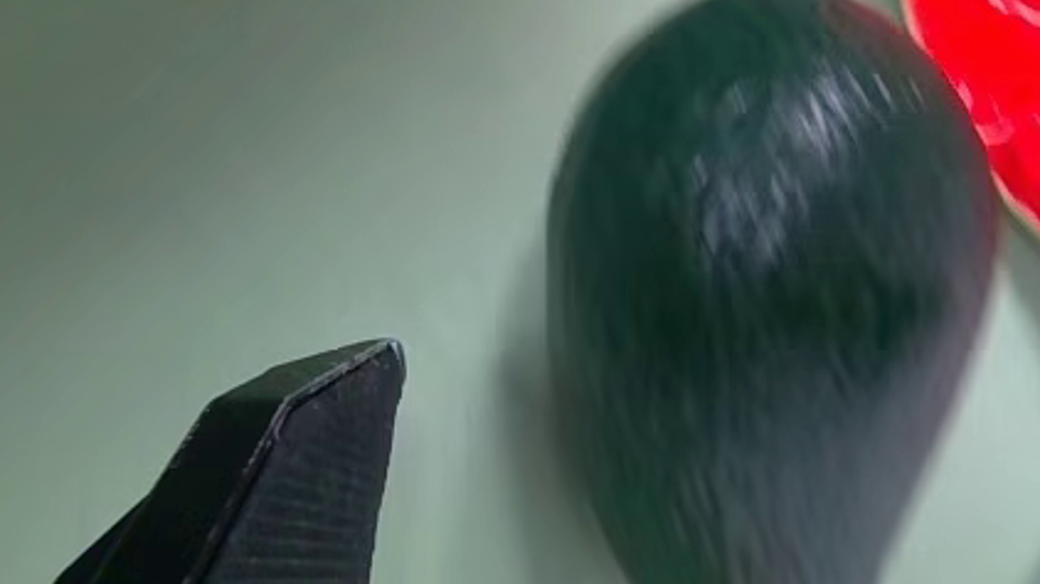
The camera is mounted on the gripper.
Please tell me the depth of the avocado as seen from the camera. 0.097 meters
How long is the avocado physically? 0.071 meters
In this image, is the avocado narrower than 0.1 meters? yes
